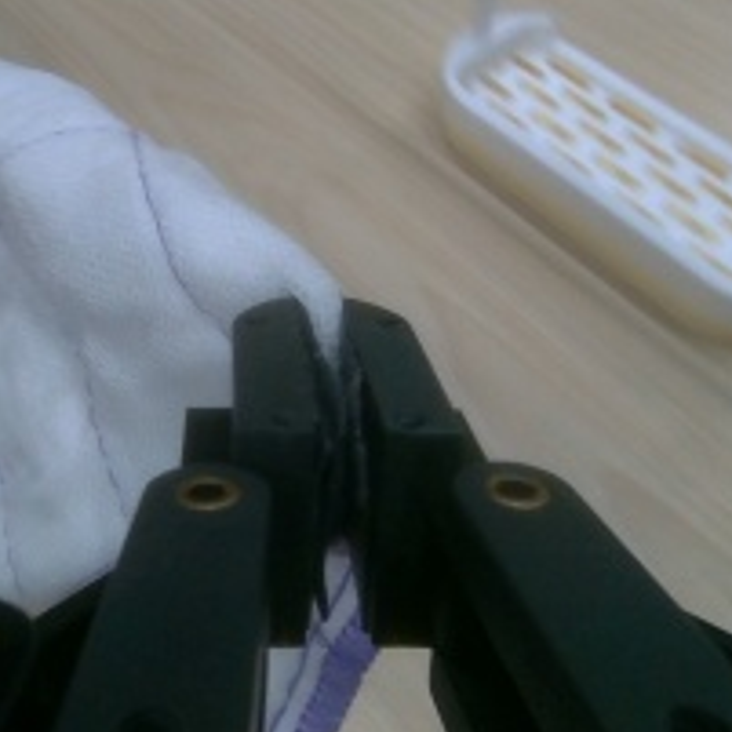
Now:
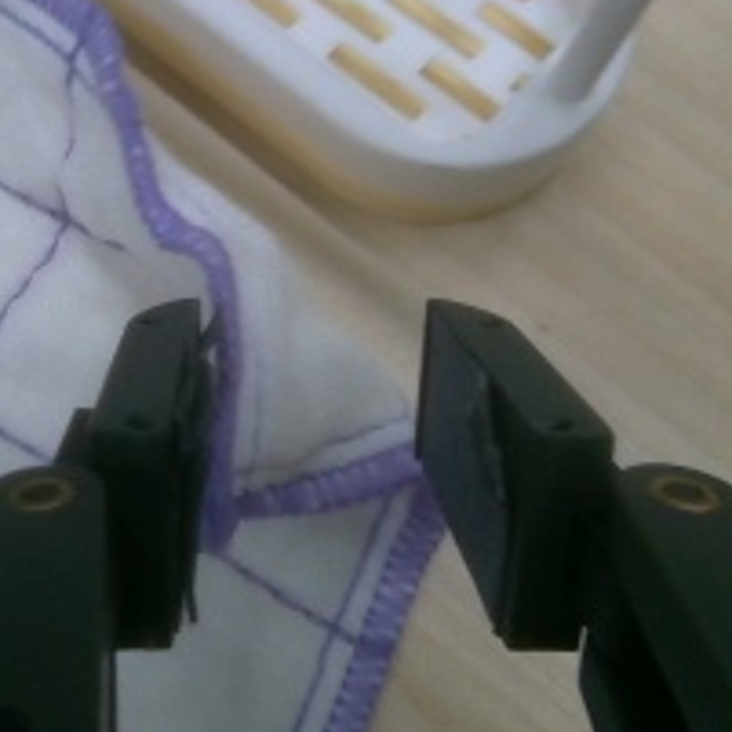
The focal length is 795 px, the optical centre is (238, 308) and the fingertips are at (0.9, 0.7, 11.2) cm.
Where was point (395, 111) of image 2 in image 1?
[727, 278]
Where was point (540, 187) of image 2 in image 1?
out of view
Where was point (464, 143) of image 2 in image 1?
out of view
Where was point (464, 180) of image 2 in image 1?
out of view
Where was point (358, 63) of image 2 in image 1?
[699, 252]
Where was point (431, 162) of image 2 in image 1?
out of view
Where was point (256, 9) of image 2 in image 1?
[642, 216]
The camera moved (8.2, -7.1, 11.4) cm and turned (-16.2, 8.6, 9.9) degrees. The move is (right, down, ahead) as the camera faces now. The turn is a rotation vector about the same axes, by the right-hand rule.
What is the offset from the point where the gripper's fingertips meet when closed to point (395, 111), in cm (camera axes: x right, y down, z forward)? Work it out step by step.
In image 1: (727, 278)
Lens distortion: small
Without the rotation = (727, 278) rotated by (16.2, -8.6, -9.9) degrees = (569, -18)
Shift in x = 569 - 395 = 174 px
Pixels from centre = 569 - 238 = 331 px
Depth = (focal length * move right - pixels from centre * move ahead) / shift = (795 * 8.2 - 331 * 11.4) / 174 = (6519 - 3773.4) / 174 = 2745.6 / 174 = 15.8 cm
Right of the camera = (x - centre x) * depth / focal length = (395 - 238) * 15.8 / 795 = 3.1 cm
Down from the camera = (y - centre y) * depth / focal length = (111 - 308) * 15.8 / 795 = -3.9 cm
Offset = (right, down, depth) - fingertips = (3.1, -3.9, 15.8) - (0.9, 0.7, 11.2) = (2.2, -4.6, 4.6) cm
Is that point where the fingertips would close? no
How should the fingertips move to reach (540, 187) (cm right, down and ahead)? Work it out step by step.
In image 1: out of view, so can't triangulate
Estimated depth ≈ 16.0 cm
Right of the camera = (x - centre x) * depth / focal length = (540 - 238) * 16.0 / 795 = 6.1 cm
Down from the camera = (y - centre y) * depth / focal length = (187 - 308) * 16.0 / 795 = -2.4 cm
Offset = (right, down, depth) - fingertips = (6.1, -2.4, 16.0) - (0.9, 0.7, 11.2) = (5.2, -3.1, 4.8) cm
Is that point where the fingertips would close? no
